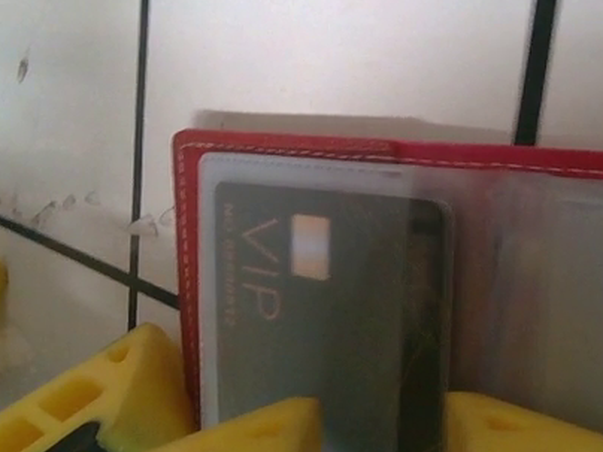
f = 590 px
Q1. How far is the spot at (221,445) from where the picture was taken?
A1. Estimated at 7.6 centimeters.

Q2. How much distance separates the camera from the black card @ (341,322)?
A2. Somewhere near 10.7 centimeters.

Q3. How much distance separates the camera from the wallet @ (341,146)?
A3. About 10.7 centimeters from the camera.

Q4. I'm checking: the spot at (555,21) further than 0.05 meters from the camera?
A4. yes

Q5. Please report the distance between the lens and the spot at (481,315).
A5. Maybe 9.2 centimeters.

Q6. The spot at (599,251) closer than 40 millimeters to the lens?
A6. no

